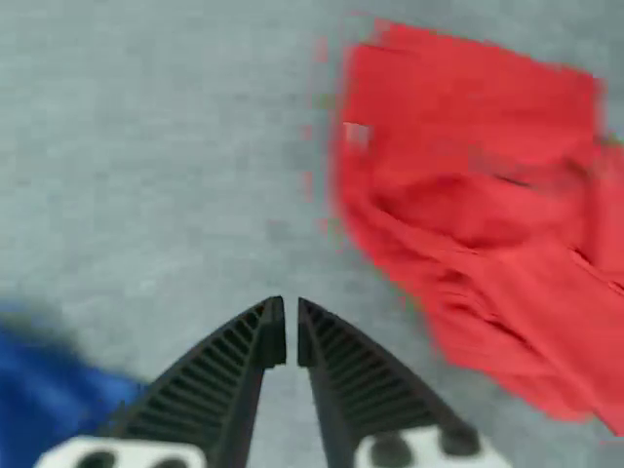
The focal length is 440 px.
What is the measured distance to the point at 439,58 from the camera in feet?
0.887

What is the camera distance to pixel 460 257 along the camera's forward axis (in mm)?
249

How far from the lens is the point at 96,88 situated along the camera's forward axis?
0.306 meters

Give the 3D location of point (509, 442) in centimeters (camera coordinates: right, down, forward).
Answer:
(11.8, 12.3, 26.3)

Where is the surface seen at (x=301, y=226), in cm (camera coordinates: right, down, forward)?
(-0.6, -0.6, 28.4)

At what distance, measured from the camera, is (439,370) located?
27.0 cm

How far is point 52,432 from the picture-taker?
25.7cm

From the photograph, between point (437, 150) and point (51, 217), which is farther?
point (51, 217)

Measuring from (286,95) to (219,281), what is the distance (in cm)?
13.0

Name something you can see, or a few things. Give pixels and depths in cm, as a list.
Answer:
- red shirt (487, 205): 25.4 cm

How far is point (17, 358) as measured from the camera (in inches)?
10.59

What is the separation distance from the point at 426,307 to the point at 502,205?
73 mm

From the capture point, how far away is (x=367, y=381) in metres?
0.095

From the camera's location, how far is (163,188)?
296mm

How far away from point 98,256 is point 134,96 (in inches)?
4.41

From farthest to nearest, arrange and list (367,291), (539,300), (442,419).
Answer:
1. (367,291)
2. (539,300)
3. (442,419)

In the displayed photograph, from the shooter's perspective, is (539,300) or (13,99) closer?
(539,300)

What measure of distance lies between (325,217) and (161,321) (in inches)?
5.00
